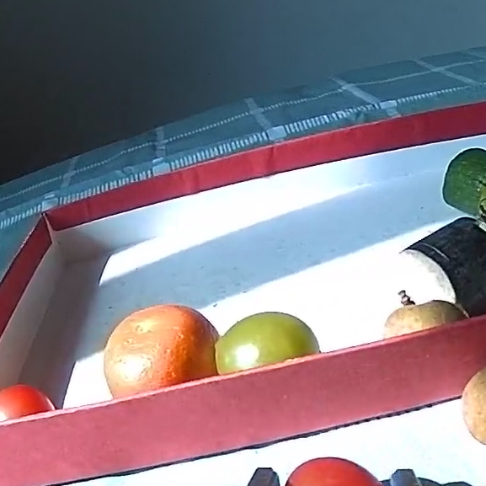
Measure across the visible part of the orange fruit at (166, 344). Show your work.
True span ≈ 4.0 cm
Endpoints: (103, 359), (217, 332)
Span in the image = sqrt((217 - 103)^2 + (359 - 332)^2) = 117 px
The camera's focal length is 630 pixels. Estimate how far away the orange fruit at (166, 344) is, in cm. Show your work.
Distance = focal length * true span / span in the image = 630 * 4.0 / 117 = 21.5 cm
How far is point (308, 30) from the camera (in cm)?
103.5
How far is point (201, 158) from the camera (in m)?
0.447
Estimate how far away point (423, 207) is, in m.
0.314
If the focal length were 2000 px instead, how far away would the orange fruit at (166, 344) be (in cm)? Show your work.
Distance = focal length * true span / span in the image = 2000 * 4.0 / 117 = 68.4 cm
